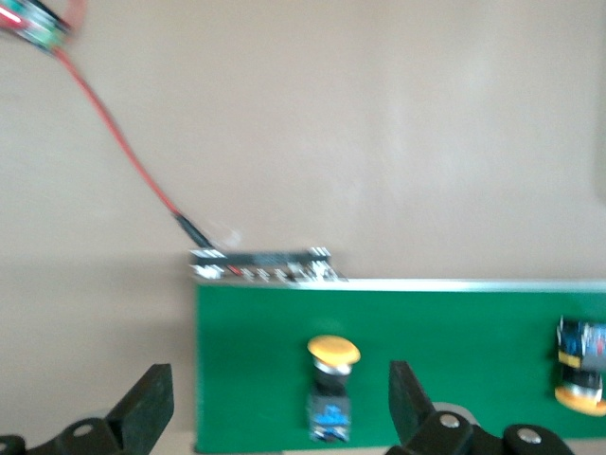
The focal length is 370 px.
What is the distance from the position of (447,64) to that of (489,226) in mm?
179

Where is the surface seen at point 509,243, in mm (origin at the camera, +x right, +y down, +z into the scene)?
(227, 13, 407)

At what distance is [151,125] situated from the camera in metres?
0.36

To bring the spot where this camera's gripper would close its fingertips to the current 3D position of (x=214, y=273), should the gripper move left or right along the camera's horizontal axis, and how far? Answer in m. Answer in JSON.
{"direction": "left", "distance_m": 0.068}

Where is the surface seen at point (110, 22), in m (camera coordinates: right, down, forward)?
(-0.189, -0.202, 0.351)

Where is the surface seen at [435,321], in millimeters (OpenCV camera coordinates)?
(117, 82, 331)

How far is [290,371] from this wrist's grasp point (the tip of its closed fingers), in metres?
0.17

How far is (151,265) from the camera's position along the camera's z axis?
37.2cm

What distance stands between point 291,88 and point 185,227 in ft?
0.58

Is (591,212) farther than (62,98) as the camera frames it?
Yes

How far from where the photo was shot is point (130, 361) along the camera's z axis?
37.7 cm

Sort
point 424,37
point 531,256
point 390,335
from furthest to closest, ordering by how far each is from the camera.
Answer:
point 531,256, point 424,37, point 390,335

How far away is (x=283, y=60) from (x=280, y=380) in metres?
0.31

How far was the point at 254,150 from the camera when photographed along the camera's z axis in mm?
373

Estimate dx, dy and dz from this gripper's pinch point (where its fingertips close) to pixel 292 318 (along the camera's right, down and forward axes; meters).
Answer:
(-0.002, 0.013, 0.155)

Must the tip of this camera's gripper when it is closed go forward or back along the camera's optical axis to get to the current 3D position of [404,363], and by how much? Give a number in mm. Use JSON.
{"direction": "back", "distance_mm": 21}

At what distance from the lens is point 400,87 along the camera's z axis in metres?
0.38

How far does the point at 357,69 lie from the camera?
1.235 feet

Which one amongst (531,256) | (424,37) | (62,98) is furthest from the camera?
(531,256)

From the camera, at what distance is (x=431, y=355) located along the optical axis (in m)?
0.33

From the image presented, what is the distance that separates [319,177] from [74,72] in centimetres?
25.9

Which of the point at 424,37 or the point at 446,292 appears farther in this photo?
the point at 424,37

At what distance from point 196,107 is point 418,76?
0.761 feet

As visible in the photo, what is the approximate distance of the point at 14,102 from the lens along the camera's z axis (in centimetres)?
34.9

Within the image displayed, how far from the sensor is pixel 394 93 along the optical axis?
382 millimetres

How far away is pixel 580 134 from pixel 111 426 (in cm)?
49.8

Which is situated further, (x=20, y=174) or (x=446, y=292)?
(x=20, y=174)
